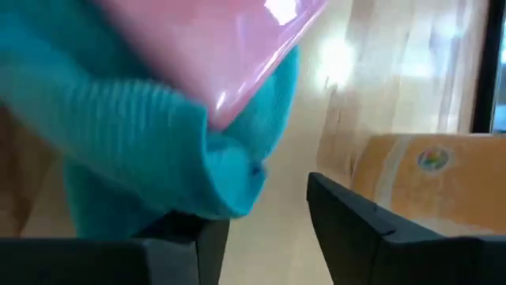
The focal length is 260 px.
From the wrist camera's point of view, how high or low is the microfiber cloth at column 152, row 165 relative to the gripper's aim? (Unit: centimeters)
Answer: Up by 2.8cm
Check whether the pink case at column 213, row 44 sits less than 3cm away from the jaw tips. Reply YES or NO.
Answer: NO
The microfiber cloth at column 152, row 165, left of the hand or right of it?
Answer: Left
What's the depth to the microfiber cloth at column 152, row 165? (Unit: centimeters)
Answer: 6.3cm
